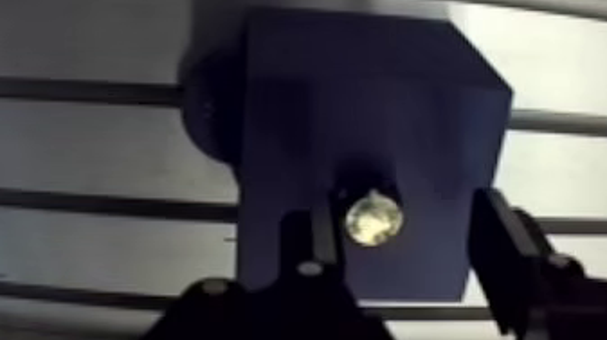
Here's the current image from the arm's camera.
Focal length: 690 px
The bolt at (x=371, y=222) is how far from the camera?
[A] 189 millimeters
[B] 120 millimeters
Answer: A
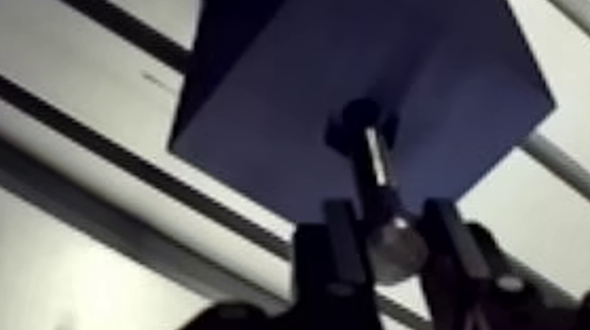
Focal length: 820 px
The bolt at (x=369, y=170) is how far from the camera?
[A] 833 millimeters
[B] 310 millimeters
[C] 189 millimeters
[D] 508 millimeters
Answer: C
